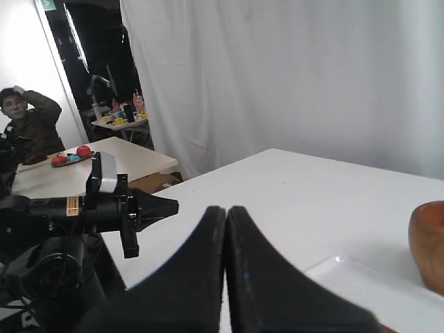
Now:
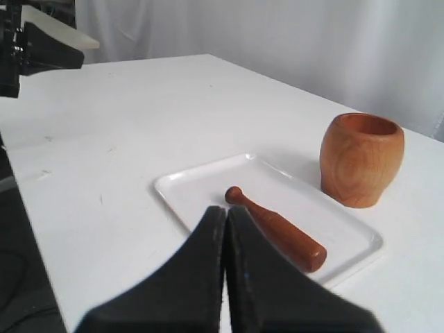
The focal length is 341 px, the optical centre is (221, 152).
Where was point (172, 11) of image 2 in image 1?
[232, 116]
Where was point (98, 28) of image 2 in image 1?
[171, 142]
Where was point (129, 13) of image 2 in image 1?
[195, 125]
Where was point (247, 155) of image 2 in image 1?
[337, 258]
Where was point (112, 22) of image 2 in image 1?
[182, 135]
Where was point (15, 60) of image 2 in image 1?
[131, 223]
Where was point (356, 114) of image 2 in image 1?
[436, 203]
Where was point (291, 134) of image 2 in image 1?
[375, 223]
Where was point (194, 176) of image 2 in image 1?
hidden
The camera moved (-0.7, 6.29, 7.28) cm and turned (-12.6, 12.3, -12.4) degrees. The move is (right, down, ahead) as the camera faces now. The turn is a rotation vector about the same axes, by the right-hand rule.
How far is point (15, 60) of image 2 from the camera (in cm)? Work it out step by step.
Match in image 1: (131, 223)
Lens distortion: small
Without the rotation = (131, 223) rotated by (12.6, -12.3, 12.4) degrees = (43, 119)
Disparity in y = 119 − 60 = 59 px
Pixels from centre = 119 − 152 = -33 px
Depth = (focal length × move down − pixels from centre × move ahead) ÷ disparity = (341 × 6.29 − (-33) × 7.28) ÷ 59 = (2144.89 − (-240.24)) ÷ 59 = 2385.13 ÷ 59 = 40.4 cm
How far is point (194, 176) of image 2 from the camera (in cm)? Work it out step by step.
Match in image 1: hidden, so can't triangulate
Depth by eye ≈ 51.1 cm
